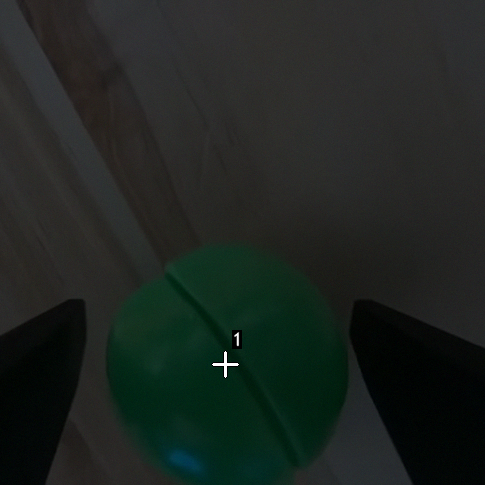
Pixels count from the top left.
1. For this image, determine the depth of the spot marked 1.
8.1 centimeters from the camera.
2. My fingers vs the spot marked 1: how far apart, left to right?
Around 0.3 centimeters to the left.
